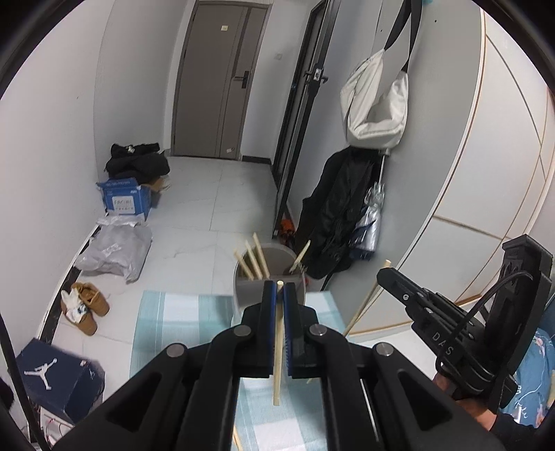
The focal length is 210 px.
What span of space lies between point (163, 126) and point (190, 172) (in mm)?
764

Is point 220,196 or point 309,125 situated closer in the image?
point 309,125

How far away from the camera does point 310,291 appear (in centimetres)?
103.7

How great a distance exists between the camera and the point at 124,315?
2.259 ft

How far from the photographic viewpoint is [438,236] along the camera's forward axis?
18.08 inches

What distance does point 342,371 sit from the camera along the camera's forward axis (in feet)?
0.177

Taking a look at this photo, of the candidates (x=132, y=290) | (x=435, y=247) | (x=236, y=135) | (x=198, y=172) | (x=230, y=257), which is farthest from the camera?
(x=236, y=135)

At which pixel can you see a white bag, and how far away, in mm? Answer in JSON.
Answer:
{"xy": [375, 101], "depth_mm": 470}

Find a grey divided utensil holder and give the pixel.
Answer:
(274, 277)

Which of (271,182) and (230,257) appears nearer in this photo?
(230,257)

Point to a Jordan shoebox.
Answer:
(56, 378)

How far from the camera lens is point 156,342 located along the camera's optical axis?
1.023 ft

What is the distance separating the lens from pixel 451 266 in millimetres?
589

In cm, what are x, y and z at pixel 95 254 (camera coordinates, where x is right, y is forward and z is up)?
(-81.8, 70.6, -7.8)

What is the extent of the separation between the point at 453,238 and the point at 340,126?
0.641 metres

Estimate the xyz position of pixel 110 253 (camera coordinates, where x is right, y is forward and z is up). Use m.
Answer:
(-0.754, 0.754, -0.073)

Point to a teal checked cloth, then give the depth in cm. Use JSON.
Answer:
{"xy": [173, 323], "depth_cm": 35.4}

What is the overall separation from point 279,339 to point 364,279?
1.951ft

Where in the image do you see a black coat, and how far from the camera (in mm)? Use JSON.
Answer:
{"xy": [336, 208], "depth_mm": 569}

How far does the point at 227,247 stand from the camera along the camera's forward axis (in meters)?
1.192

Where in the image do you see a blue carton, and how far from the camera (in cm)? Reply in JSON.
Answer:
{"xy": [125, 200], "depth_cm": 104.6}

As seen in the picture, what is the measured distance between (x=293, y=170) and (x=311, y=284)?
57.7cm

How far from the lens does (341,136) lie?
2.653ft
